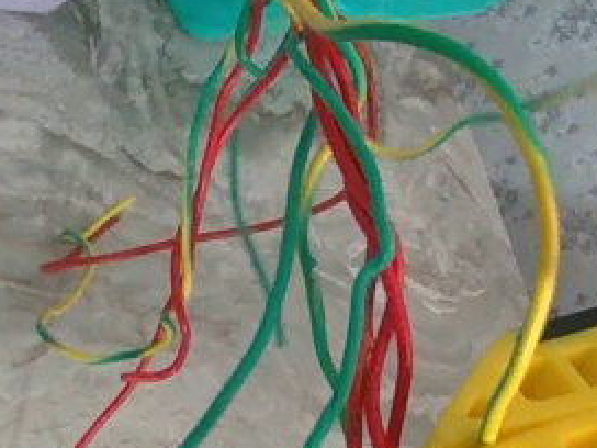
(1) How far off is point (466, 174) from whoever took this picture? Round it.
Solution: 69 cm
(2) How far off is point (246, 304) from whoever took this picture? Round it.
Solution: 44 cm
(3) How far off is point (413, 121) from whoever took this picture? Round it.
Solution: 65 cm
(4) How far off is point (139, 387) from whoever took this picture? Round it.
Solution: 37 cm
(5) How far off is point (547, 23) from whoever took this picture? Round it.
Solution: 77 cm
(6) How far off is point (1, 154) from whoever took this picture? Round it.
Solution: 36 cm
